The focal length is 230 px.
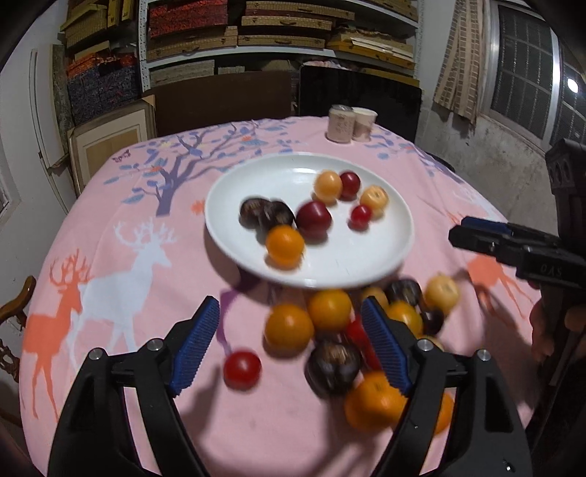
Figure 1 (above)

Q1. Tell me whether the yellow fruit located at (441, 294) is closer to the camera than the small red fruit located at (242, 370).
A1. No.

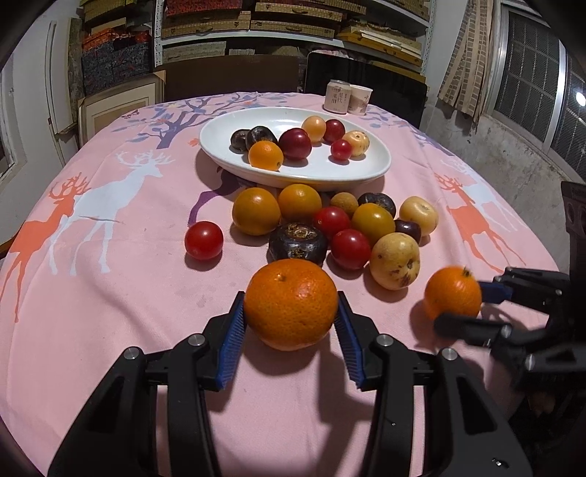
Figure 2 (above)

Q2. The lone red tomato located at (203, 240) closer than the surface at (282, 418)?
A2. No.

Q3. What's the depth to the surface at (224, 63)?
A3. 98.6 centimeters.

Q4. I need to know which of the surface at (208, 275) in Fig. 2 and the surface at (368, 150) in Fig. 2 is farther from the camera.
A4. The surface at (368, 150) in Fig. 2.

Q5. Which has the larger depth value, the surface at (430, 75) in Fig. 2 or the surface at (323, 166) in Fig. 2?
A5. The surface at (430, 75) in Fig. 2.

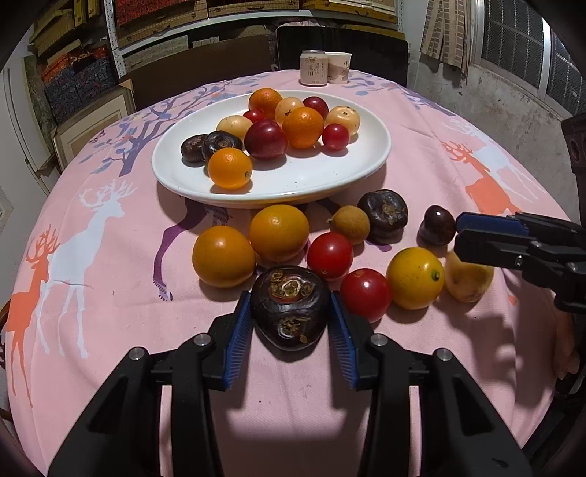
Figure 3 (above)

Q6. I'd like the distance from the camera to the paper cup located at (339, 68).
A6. 41.6 centimeters.

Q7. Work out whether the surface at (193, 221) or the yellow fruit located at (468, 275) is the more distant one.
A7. The surface at (193, 221).

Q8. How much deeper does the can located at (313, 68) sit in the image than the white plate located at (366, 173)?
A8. 24.1 centimeters.

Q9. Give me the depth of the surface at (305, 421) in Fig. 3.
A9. 8.9 centimeters.

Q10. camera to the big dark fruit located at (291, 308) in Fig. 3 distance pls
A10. 10.5 centimeters.

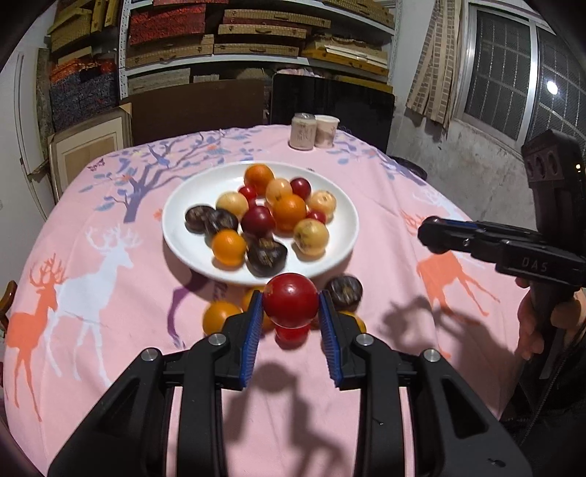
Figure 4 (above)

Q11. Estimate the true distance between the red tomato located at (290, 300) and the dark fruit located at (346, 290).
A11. 12.4 centimeters.

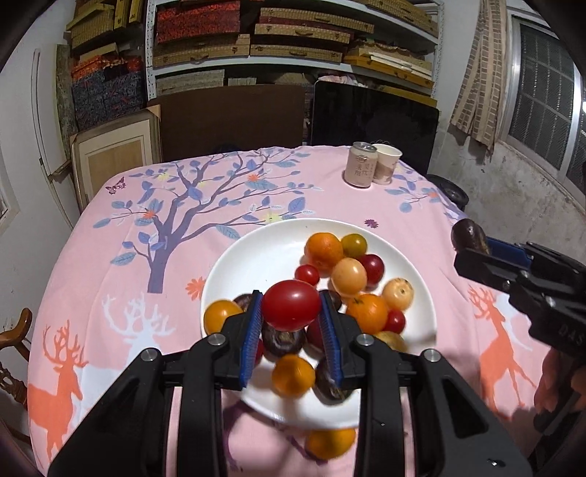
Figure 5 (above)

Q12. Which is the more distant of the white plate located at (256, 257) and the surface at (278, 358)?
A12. The white plate located at (256, 257).

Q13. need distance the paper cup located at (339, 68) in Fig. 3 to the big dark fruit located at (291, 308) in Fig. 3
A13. 56.0 centimeters.

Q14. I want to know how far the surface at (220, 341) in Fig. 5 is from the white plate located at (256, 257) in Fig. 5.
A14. 20.3 centimeters.

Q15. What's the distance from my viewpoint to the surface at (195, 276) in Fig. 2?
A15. 15.1 centimeters.

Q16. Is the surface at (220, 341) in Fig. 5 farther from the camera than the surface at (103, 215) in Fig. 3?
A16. No.

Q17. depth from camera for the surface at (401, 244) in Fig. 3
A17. 15.5 centimeters.

